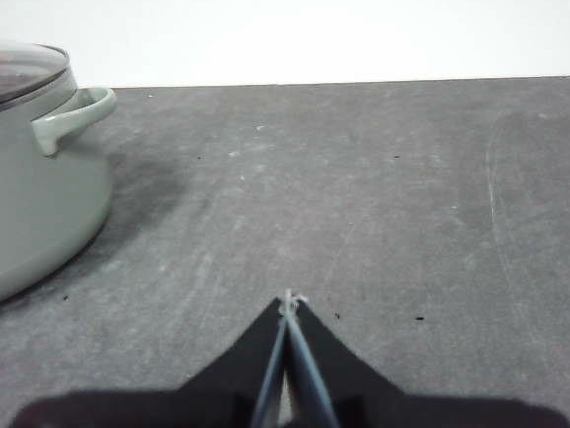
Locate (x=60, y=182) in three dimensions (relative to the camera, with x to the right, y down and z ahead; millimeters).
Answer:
(-155, -21, 313)

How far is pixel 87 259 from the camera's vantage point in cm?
35.9

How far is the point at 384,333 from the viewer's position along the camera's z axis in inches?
10.77

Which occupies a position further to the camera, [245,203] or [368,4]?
[368,4]

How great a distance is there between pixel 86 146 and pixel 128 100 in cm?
41.8

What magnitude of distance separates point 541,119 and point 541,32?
190 mm

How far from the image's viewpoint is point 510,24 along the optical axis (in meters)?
0.65

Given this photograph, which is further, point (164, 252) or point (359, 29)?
point (359, 29)

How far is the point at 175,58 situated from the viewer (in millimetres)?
735

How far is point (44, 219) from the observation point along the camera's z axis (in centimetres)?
30.6

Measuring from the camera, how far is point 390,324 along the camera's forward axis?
0.28 meters

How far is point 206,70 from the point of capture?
739mm

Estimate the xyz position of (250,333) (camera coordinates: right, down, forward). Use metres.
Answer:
(-0.008, 0.028, 0.103)

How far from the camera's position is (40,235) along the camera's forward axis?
30.5cm

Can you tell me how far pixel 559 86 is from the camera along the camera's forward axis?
0.65 meters

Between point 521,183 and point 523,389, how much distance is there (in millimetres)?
238

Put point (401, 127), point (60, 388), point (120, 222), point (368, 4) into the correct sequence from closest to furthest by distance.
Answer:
point (60, 388) < point (120, 222) < point (401, 127) < point (368, 4)

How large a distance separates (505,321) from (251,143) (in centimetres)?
35.3

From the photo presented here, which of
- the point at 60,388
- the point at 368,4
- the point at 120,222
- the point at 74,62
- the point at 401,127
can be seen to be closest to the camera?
the point at 60,388

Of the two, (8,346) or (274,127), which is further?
(274,127)

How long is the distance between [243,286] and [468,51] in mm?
555

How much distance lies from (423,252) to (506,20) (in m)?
0.48

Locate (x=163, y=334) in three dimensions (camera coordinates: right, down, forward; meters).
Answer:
(-0.078, 0.078, 0.286)
